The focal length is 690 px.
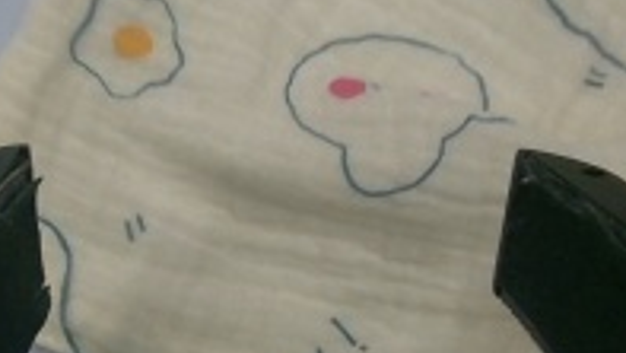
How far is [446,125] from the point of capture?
166mm

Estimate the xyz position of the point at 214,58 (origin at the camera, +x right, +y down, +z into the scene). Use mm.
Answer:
(-24, -28, 166)

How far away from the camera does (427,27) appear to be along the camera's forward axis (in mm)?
174

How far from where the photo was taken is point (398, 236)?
15.6cm

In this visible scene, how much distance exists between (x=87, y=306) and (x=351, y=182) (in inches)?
2.54

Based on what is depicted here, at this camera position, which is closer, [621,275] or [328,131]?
[621,275]

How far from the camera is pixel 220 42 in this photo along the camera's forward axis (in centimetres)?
16.8

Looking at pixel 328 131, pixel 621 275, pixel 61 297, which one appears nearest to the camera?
pixel 621 275

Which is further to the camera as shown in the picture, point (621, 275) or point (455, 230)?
point (455, 230)

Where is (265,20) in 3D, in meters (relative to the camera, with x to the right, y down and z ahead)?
(-0.012, -0.038, 0.171)

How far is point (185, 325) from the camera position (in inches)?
5.65

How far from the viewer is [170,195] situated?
0.153 m

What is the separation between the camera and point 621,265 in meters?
0.087

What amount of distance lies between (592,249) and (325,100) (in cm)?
8.4

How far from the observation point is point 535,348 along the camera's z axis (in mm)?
150

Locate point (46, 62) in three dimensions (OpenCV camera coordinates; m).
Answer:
(-0.064, -0.028, 0.161)

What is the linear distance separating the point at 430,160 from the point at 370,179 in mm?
15

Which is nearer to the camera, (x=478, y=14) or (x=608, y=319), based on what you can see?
(x=608, y=319)

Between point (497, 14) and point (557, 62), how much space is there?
0.018 meters

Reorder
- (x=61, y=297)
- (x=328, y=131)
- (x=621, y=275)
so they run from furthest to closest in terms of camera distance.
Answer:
(x=328, y=131) → (x=61, y=297) → (x=621, y=275)

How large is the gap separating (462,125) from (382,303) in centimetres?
4.6

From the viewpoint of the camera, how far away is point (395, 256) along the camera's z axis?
15.4cm

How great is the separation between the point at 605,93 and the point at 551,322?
3.55 inches
